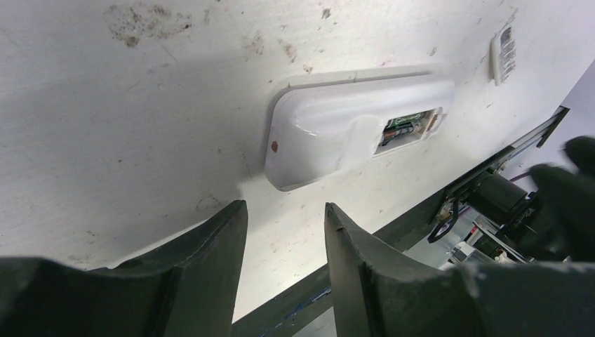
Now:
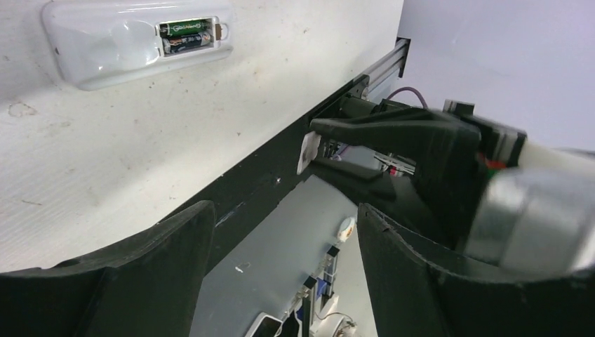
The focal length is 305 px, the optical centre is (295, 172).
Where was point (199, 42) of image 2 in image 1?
[409, 133]
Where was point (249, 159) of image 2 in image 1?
[376, 234]
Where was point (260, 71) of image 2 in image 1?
[431, 148]
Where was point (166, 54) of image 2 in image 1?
[377, 150]
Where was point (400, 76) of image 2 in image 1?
[538, 146]
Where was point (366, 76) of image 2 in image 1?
[512, 149]
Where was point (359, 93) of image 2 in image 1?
[498, 166]
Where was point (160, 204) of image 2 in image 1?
[283, 281]
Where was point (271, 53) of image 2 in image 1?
[448, 130]
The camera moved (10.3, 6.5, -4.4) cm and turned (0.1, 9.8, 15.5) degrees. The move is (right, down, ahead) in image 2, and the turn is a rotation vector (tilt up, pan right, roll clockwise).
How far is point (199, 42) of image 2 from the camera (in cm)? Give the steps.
Match in image 1: (409, 133)
Lens distortion: small
Corrected for the turn = (409, 133) rotated by (-0.1, -9.8, -15.5) degrees = (340, 114)
Shift in x = 340 - 199 = 141 px
Pixels from centre = 340 - 295 = 45 px
Depth = (focal length * move right - pixels from centre * move ahead) / shift = (305 * 10.3 - 45 * (-4.4)) / 141 = (3141.5 - (-198)) / 141 = 3339.5 / 141 = 23.7 cm
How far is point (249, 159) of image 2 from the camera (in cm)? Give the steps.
Match in image 1: (376, 234)
Lens distortion: small
Corrected for the turn = (376, 234) rotated by (-0.1, -9.8, -15.5) degrees = (336, 216)
Shift in x = 336 - 249 = 87 px
Pixels from centre = 336 - 295 = 41 px
Depth = (focal length * move right - pixels from centre * move ahead) / shift = (305 * 10.3 - 41 * (-4.4)) / 87 = (3141.5 - (-180.4)) / 87 = 3321.9 / 87 = 38.2 cm
